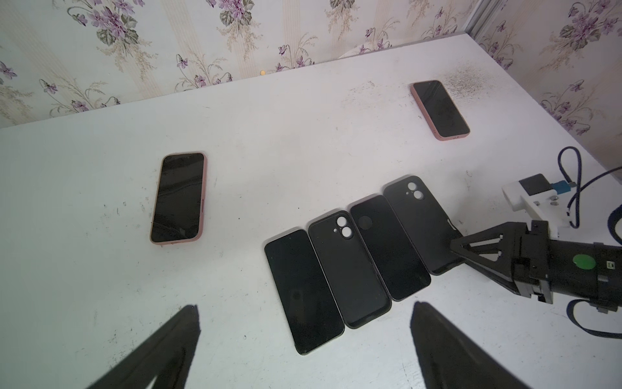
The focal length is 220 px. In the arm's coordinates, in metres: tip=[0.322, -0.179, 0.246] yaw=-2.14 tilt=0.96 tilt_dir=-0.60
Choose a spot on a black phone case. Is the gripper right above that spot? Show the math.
Black phone case: at (361, 297)
Spot straight below the gripper: (301, 315)
Error right in the picture ≈ 0.086 m
Error up in the picture ≈ 0.021 m
Picture right, in the arm's axes = (cos(yaw), sin(yaw)) = (cos(-2.14), sin(-2.14)) = (-0.539, -0.842)
Picture up, in the arm's axes = (-sin(yaw), cos(yaw)) = (0.842, -0.539)
Move = error right · picture right + error up · picture up = 0.086 · (-0.539, -0.842) + 0.021 · (0.842, -0.539) = (-0.029, -0.084) m
New position = tip + move = (0.322, -0.179) + (-0.029, -0.084) = (0.293, -0.263) m
Distance to move = √((-0.029)² + (-0.084)²) = 0.089 m
Lined up (within 0.02 m)? 0.089 ≥ 0.02, so no
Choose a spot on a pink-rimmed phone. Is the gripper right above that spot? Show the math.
Pink-rimmed phone: at (180, 197)
Spot straight below the gripper: (301, 315)
Error right in the picture ≈ -0.199 m
Error up in the picture ≈ 0.161 m
Picture right, in the arm's axes = (cos(yaw), sin(yaw)) = (cos(-2.14), sin(-2.14)) = (-0.539, -0.842)
Picture up, in the arm's axes = (-sin(yaw), cos(yaw)) = (0.842, -0.539)
Move = error right · picture right + error up · picture up = -0.199 · (-0.539, -0.842) + 0.161 · (0.842, -0.539) = (0.243, 0.081) m
New position = tip + move = (0.322, -0.179) + (0.243, 0.081) = (0.565, -0.098) m
Distance to move = √(0.243² + 0.081²) = 0.256 m
Lined up (within 0.02 m)? 0.256 ≥ 0.02, so no
